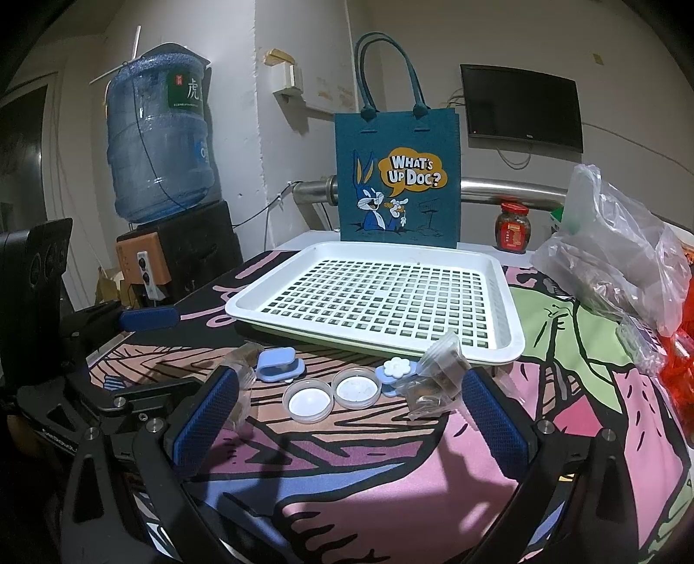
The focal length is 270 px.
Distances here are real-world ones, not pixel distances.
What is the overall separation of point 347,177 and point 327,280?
0.270 metres

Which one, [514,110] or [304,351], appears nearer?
[304,351]

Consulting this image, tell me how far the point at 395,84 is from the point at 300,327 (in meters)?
1.724

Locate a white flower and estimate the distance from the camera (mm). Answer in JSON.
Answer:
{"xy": [395, 369], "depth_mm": 201}

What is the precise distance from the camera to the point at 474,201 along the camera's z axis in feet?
1.762

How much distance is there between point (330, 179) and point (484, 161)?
1205 mm

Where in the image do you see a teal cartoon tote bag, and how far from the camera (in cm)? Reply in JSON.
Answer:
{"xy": [397, 187], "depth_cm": 51.1}

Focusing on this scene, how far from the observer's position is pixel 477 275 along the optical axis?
1.210ft

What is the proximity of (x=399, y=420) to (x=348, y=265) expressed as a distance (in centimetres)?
29.0

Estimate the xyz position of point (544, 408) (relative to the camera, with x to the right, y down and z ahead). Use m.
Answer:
(0.160, 0.096, 0.160)

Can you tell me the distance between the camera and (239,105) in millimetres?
493

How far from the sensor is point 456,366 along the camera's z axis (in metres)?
0.171

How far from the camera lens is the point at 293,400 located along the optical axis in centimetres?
20.4

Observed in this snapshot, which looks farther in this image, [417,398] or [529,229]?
[529,229]

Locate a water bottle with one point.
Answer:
(161, 143)

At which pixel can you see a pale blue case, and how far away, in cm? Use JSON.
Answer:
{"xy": [278, 365], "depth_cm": 21.9}

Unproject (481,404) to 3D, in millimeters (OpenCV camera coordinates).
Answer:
(51, 44, 87)

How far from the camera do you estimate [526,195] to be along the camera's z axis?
0.477 meters

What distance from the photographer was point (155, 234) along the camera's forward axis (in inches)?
15.85

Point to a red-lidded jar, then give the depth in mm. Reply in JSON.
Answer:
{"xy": [513, 228], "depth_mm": 465}

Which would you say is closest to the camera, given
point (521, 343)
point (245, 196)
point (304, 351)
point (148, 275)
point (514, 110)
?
point (521, 343)

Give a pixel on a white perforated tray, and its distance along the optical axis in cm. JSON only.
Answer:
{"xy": [508, 313], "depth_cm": 23.2}

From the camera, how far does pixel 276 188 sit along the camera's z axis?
0.613 m
